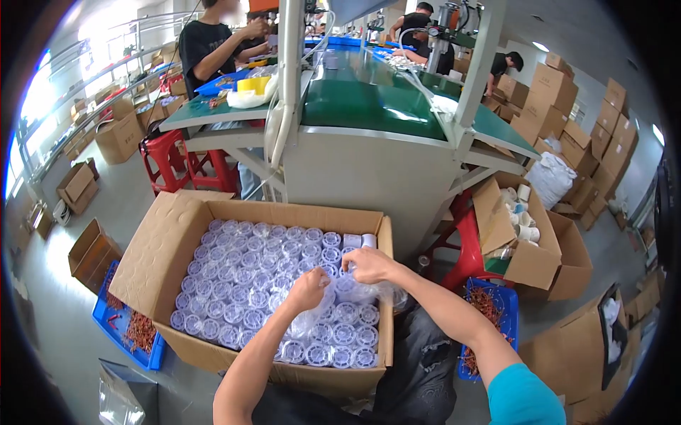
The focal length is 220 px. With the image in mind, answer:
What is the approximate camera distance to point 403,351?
0.400 m

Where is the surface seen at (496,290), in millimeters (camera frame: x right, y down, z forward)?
(545, 259, 582)

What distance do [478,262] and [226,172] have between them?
4.226ft

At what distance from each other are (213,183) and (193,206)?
66.6 cm

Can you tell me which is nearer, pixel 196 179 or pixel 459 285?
pixel 459 285

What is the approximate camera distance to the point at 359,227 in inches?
26.70

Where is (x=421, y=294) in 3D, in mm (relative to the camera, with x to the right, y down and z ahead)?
(160, 156, 391)

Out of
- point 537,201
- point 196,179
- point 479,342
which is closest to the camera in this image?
point 479,342

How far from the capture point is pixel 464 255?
645 millimetres

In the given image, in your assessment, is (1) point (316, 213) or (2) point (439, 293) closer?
(2) point (439, 293)

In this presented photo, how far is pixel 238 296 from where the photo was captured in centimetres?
49.5

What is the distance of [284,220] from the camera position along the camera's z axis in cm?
66.0

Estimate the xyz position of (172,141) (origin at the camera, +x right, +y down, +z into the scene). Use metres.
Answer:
(-1.048, -0.472, 1.009)

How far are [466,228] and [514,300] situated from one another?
34.0 centimetres

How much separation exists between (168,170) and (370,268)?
51.13 inches

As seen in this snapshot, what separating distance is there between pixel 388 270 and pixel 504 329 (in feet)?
1.773

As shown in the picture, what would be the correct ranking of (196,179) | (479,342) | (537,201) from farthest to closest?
(196,179) → (537,201) → (479,342)

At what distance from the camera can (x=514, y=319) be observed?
51.2 cm

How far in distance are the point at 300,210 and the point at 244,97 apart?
0.356 m

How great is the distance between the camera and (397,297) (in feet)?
1.490

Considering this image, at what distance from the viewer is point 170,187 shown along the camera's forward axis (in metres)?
1.037

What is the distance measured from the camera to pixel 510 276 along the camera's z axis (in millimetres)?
392
